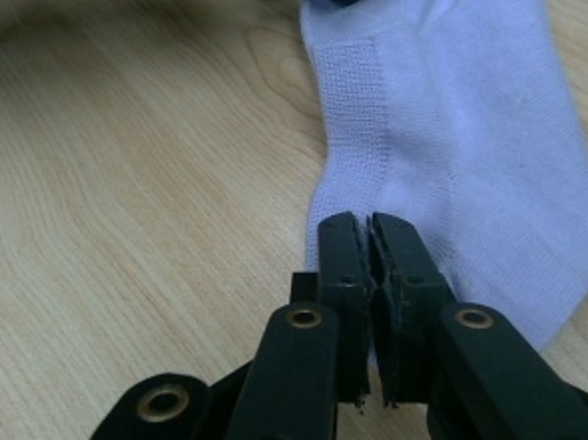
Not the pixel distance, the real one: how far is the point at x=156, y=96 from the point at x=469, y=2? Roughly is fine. 10 centimetres.
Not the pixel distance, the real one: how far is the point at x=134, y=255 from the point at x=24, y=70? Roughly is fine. 9 centimetres.
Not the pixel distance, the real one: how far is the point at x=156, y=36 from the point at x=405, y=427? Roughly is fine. 15 centimetres.
